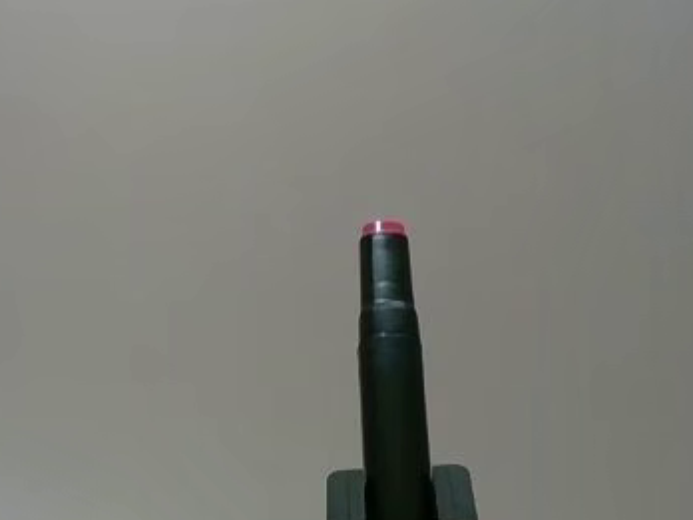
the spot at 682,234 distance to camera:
34.2 centimetres
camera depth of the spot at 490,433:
39.9 centimetres
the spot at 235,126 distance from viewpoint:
47.9 centimetres
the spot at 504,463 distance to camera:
39.5 centimetres
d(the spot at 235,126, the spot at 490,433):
23.5 centimetres
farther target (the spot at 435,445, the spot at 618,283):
the spot at 435,445
